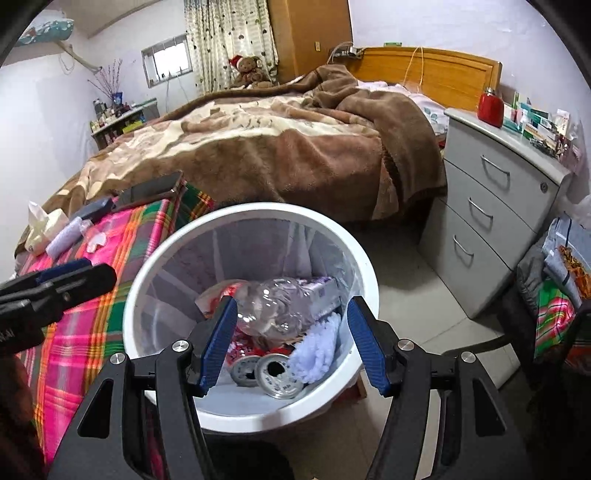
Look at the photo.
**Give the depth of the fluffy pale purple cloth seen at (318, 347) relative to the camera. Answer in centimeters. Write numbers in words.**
seventeen centimetres

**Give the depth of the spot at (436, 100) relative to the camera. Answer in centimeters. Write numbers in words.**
seventy-four centimetres

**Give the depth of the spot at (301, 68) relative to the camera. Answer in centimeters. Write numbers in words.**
one hundred forty-three centimetres

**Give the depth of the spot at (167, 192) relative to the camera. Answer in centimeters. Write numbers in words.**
thirty-four centimetres

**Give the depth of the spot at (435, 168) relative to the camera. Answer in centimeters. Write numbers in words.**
fifty-five centimetres

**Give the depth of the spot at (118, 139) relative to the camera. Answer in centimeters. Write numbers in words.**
one hundred eighteen centimetres

